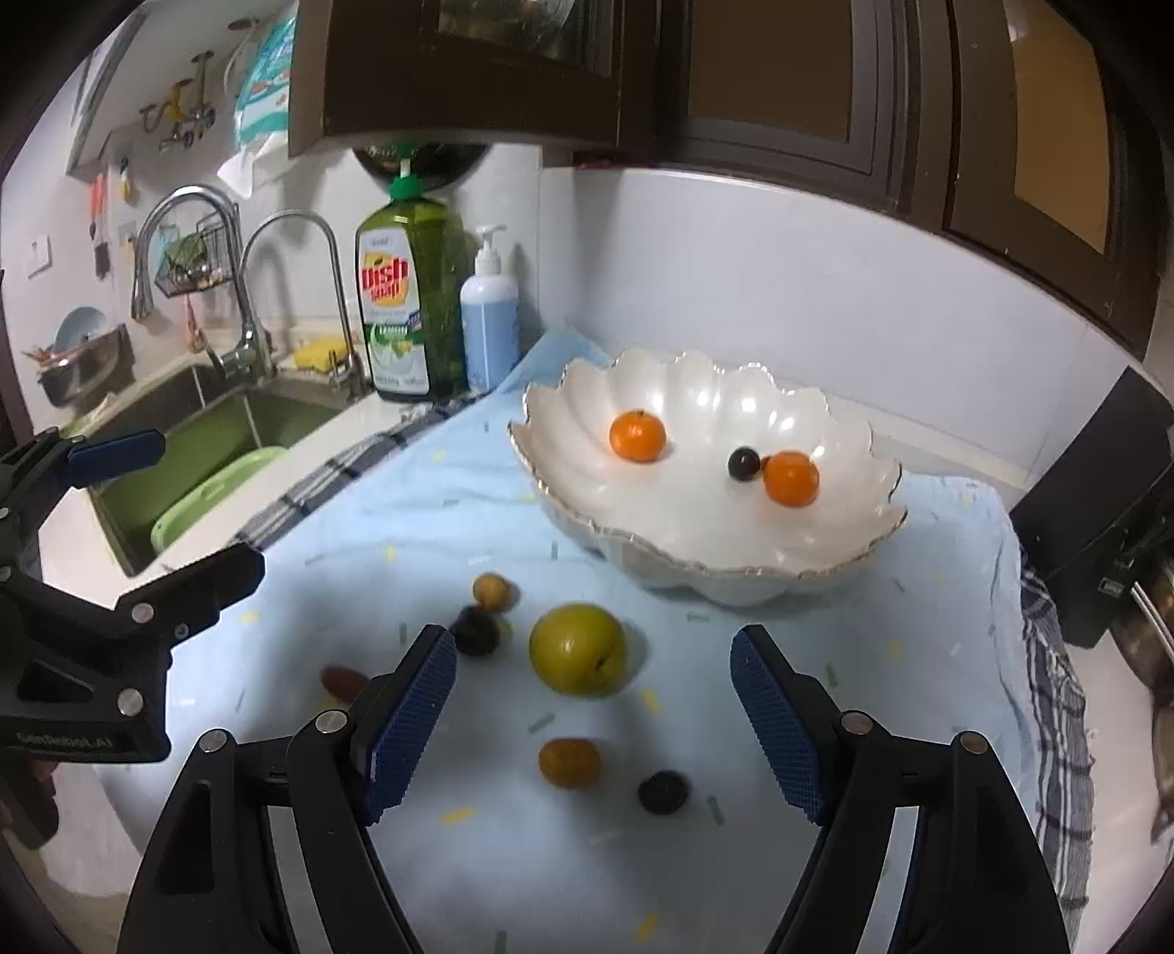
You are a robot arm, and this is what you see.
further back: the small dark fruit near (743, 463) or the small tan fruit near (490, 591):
the small dark fruit
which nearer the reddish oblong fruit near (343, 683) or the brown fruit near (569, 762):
the brown fruit
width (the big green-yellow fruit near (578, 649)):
48 mm
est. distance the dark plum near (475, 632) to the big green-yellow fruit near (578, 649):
61 mm
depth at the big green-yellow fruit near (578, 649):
197 mm
